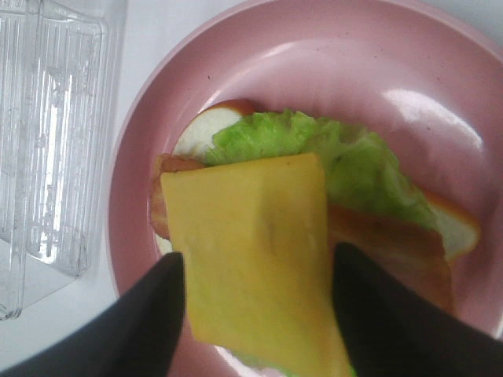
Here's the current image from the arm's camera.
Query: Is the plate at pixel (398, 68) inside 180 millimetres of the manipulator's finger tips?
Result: Yes
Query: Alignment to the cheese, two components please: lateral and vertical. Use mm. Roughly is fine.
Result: left 1, up 7
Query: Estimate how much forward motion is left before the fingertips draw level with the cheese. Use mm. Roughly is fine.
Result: 23
